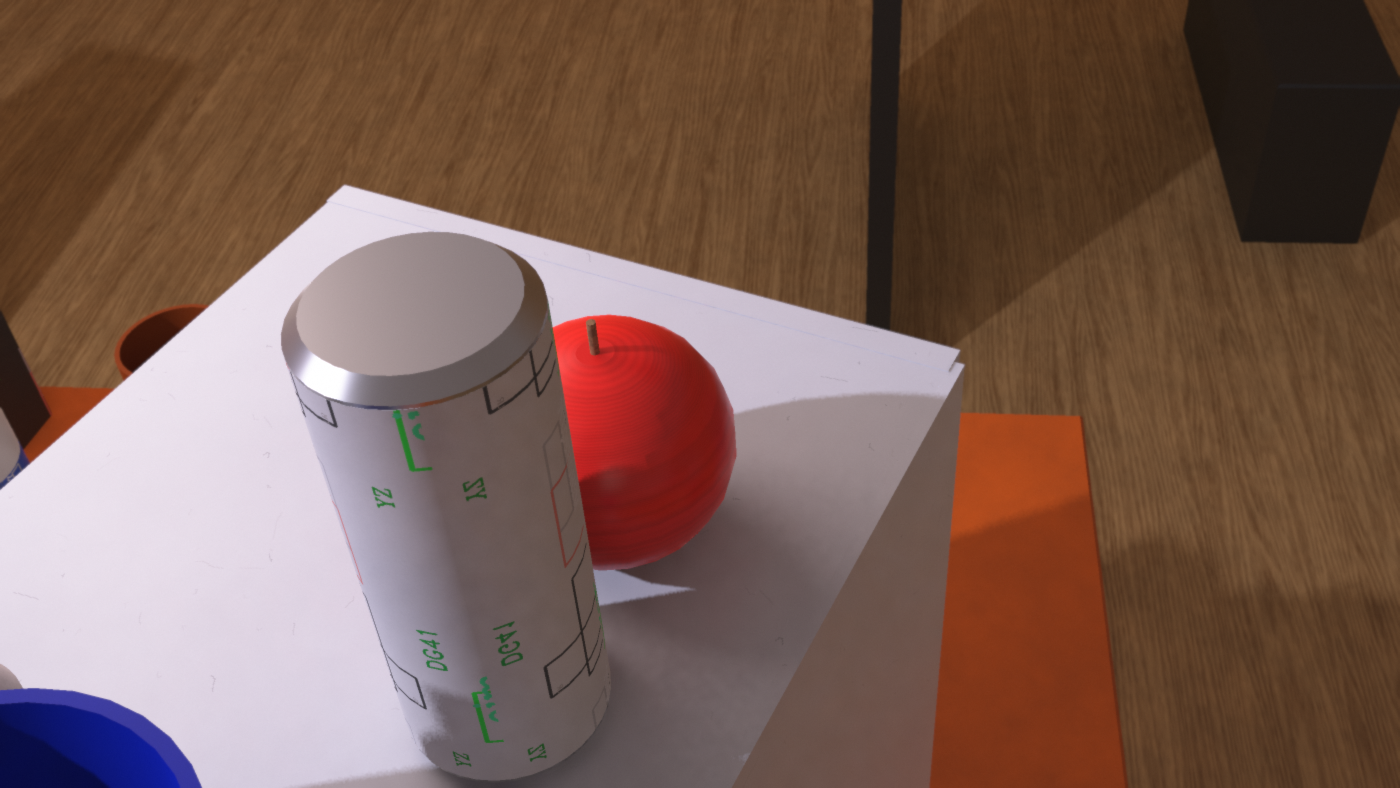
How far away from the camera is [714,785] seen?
0.357 meters

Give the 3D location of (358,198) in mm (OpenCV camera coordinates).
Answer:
(-129, -74, 552)

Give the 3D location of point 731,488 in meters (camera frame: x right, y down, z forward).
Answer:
(0.009, 0.028, 0.430)

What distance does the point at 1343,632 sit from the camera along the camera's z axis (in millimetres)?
1757

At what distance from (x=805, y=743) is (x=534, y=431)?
16.1cm

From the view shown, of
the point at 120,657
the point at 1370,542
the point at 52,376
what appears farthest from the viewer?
the point at 52,376

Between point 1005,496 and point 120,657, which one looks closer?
point 120,657

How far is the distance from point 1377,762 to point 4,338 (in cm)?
145.5

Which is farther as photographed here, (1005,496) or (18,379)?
(18,379)

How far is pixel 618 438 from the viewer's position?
1.204 ft

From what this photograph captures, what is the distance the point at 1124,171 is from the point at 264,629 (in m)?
2.289

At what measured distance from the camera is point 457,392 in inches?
10.76

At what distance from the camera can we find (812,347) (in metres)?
0.475

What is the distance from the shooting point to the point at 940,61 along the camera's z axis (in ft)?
9.137

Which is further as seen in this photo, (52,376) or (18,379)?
(52,376)

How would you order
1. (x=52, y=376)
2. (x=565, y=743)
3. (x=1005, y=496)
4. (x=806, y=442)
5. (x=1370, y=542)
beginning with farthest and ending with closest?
(x=52, y=376) → (x=1370, y=542) → (x=1005, y=496) → (x=806, y=442) → (x=565, y=743)

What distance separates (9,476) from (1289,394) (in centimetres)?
176.7

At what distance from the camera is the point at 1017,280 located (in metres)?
2.286

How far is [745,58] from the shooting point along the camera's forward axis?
111.68 inches

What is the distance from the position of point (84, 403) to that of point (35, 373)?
4.713 ft

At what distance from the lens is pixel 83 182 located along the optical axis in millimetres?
2653

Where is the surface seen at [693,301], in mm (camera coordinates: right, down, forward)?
(-2, -31, 495)

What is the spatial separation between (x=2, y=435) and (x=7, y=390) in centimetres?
18.5
